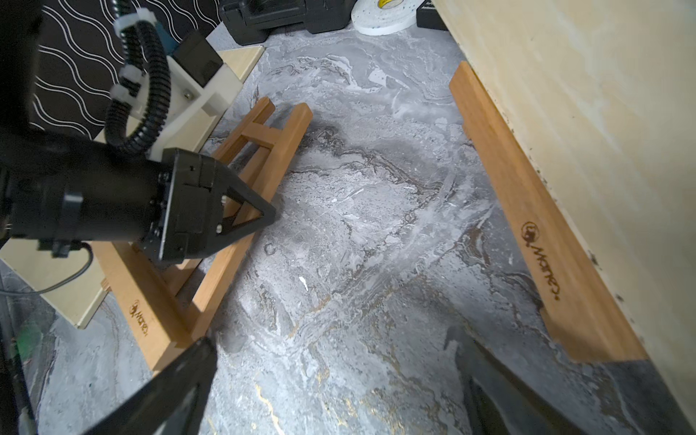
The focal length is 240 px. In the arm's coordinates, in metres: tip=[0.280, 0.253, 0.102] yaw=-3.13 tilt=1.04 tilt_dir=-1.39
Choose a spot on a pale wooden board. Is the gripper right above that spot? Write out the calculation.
Pale wooden board: at (585, 70)
Going straight down, the gripper lands at: (375, 361)
Offset right in the picture ≈ 0.123 m
Offset up in the picture ≈ 0.107 m
Picture right, in the arm's axes = (cos(yaw), sin(yaw)) = (cos(-3.13), sin(-3.13)) = (-1.000, -0.012)
Picture up, in the arm's axes = (-sin(yaw), cos(yaw)) = (0.012, -1.000)
Move = offset right × picture right + offset up × picture up = 0.123 × (-1.000, -0.012) + 0.107 × (0.012, -1.000) = (-0.122, -0.108) m
Target = tip + move = (0.280, 0.253) + (-0.122, -0.108) = (0.158, 0.145) m
Length of the move = √((-0.122)² + (-0.108)²) = 0.163 m
Lined up (within 0.02 m)? 0.163 ≥ 0.02, so no
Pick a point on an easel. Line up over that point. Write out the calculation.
Easel: at (168, 327)
Going straight down, the gripper lands at: (375, 361)
Offset right in the picture ≈ -0.145 m
Offset up in the picture ≈ 0.020 m
Picture right, in the arm's axes = (cos(yaw), sin(yaw)) = (cos(-3.13), sin(-3.13)) = (-1.000, -0.012)
Picture up, in the arm's axes = (-sin(yaw), cos(yaw)) = (0.012, -1.000)
Move = offset right × picture right + offset up × picture up = -0.145 × (-1.000, -0.012) + 0.020 × (0.012, -1.000) = (0.145, -0.018) m
Target = tip + move = (0.280, 0.253) + (0.145, -0.018) = (0.425, 0.235) m
Length of the move = √(0.145² + (-0.018)²) = 0.146 m
Lined up to begin with (within 0.02 m)? 0.146 ≥ 0.02, so no
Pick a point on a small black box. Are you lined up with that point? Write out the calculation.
Small black box: at (429, 20)
Going straight down, the gripper lands at: (375, 361)
Offset right in the picture ≈ 0.100 m
Offset up in the picture ≈ 0.351 m
Picture right, in the arm's axes = (cos(yaw), sin(yaw)) = (cos(-3.13), sin(-3.13)) = (-1.000, -0.012)
Picture up, in the arm's axes = (-sin(yaw), cos(yaw)) = (0.012, -1.000)
Move = offset right × picture right + offset up × picture up = 0.100 × (-1.000, -0.012) + 0.351 × (0.012, -1.000) = (-0.096, -0.352) m
Target = tip + move = (0.280, 0.253) + (-0.096, -0.352) = (0.184, -0.099) m
Length of the move = √((-0.096)² + (-0.352)²) = 0.365 m
Lined up (within 0.02 m)? 0.365 ≥ 0.02, so no
